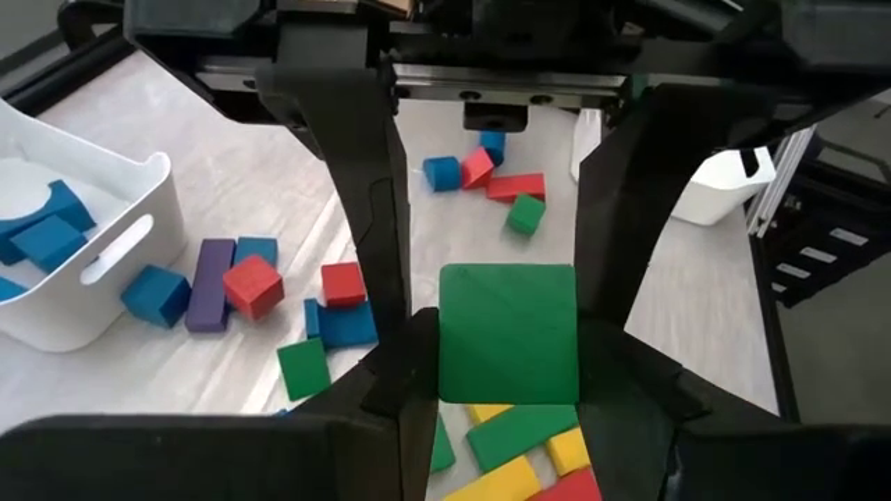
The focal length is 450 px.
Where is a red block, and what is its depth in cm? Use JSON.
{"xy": [252, 280], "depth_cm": 31.7}
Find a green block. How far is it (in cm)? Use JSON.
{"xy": [508, 352], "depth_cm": 9.6}
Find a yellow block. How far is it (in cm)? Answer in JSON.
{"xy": [567, 451], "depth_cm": 31.8}
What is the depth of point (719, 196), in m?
0.479
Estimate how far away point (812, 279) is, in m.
0.665
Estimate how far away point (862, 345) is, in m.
1.517
